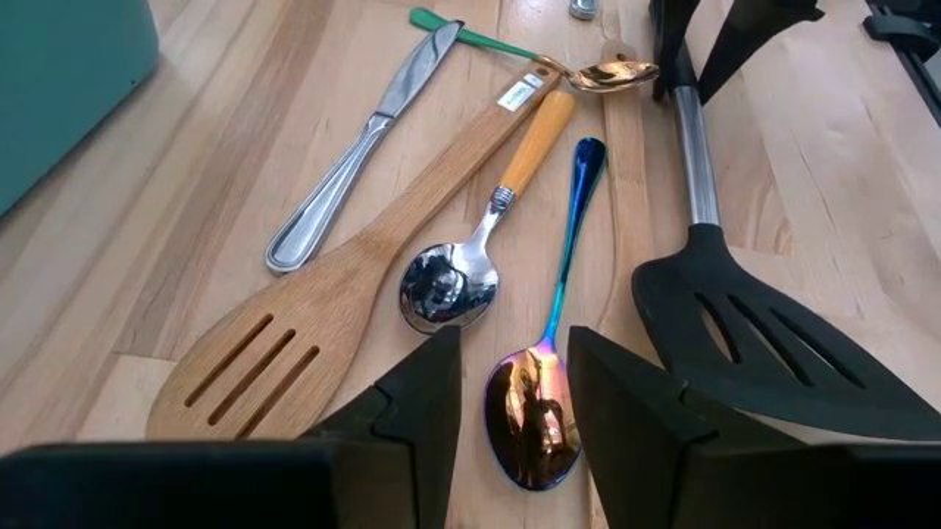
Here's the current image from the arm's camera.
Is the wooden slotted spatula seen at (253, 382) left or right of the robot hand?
left
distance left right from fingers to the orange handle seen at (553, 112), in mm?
right by 36 millimetres
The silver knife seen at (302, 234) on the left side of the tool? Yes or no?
yes
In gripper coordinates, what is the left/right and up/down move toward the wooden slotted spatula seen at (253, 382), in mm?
left by 95 millimetres / down by 47 millimetres
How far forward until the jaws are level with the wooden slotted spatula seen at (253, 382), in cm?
5.8 centimetres
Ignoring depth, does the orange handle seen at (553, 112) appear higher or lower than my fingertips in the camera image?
higher
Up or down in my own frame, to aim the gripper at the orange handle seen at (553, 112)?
up
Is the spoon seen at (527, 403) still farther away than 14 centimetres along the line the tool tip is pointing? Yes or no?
no
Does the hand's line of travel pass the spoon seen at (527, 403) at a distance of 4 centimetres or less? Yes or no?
no
